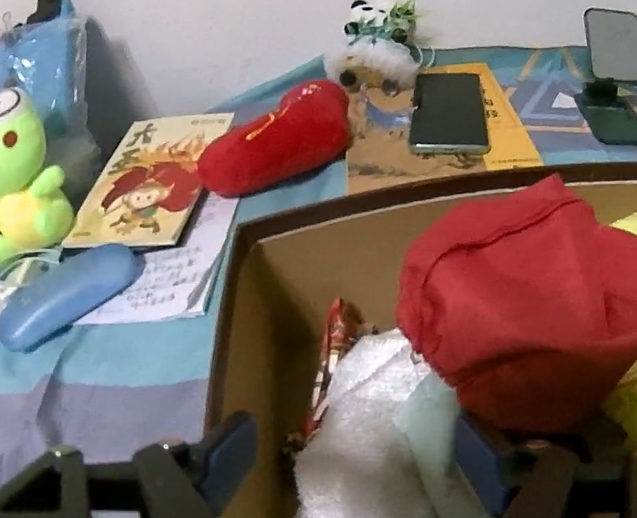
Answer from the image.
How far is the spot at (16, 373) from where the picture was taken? 37.3 centimetres
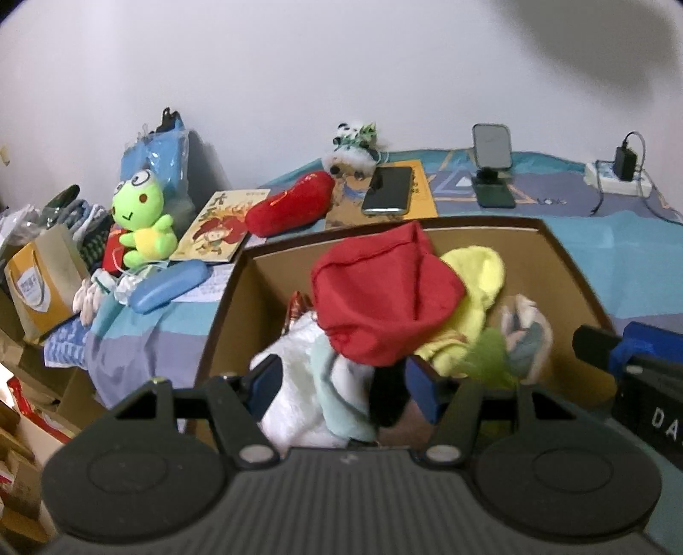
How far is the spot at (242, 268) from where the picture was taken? 30.2 centimetres
